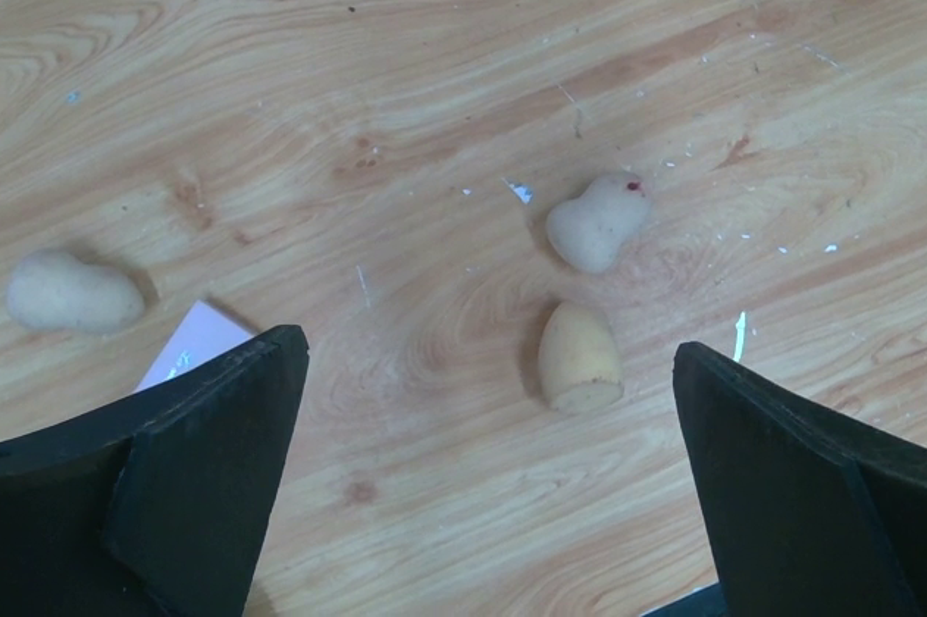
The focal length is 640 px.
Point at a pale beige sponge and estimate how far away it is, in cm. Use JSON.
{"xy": [595, 221], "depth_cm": 29.4}
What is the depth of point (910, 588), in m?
0.065
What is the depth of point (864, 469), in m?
0.075
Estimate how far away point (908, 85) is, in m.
0.337
